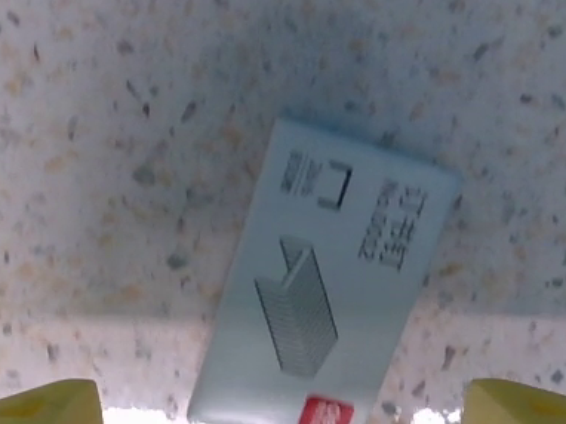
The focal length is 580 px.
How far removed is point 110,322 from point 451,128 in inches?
2.91

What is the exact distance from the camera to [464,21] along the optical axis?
0.100 m

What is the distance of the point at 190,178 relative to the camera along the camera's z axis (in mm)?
106

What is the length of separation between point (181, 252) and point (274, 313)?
2.4cm

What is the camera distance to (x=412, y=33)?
100 millimetres

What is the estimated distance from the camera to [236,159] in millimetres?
106

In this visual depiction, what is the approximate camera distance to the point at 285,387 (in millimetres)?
98

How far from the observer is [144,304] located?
112mm

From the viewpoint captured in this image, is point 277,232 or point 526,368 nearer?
point 277,232

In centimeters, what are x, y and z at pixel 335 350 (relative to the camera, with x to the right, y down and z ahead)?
(0.9, 2.3, 9.6)

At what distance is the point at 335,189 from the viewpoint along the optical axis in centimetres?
9.1

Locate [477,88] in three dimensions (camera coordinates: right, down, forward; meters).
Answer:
(0.035, -0.022, 0.102)

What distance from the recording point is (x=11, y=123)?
0.104m

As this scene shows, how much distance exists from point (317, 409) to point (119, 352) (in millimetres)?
41

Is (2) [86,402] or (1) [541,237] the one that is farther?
(1) [541,237]

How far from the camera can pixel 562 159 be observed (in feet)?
0.345

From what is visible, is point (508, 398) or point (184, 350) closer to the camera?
point (508, 398)

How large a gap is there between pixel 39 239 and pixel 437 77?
79mm

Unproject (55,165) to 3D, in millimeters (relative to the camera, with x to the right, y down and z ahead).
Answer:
(-42, -9, 106)

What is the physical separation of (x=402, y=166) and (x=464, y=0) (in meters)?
0.033
